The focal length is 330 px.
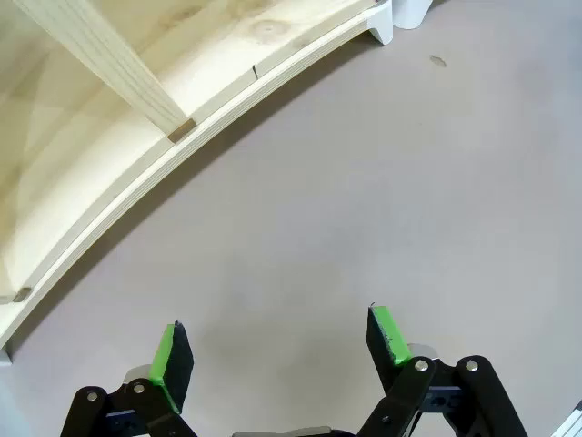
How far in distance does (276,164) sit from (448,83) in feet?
0.553

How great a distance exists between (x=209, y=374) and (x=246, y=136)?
19.4 centimetres

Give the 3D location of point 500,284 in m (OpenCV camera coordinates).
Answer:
(0.169, 0.049, 0.225)

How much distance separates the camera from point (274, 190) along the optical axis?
25.1 cm

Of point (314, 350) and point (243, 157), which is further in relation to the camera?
point (243, 157)

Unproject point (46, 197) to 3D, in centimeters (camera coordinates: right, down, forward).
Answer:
(-18.3, -2.0, 19.9)

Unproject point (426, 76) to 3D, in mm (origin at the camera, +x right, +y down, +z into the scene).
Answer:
(118, -127, 251)

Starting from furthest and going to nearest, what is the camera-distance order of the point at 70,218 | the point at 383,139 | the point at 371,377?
the point at 383,139, the point at 371,377, the point at 70,218

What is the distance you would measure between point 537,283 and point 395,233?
0.140 m

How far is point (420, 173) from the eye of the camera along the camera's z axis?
0.243m

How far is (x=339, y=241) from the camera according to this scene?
0.242 m

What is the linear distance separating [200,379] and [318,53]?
0.264 m

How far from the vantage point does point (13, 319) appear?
0.206 m

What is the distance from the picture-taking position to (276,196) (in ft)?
0.822

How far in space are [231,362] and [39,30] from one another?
0.336 meters

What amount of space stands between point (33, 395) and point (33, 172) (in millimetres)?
257

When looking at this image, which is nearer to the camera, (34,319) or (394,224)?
(394,224)

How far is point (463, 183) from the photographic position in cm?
23.8

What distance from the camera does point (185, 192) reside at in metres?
0.257

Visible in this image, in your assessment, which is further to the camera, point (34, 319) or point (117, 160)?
point (34, 319)

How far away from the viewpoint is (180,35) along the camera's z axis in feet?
0.660

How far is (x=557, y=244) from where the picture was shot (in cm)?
22.3

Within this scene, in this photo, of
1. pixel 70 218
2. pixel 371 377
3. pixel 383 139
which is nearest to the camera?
pixel 70 218
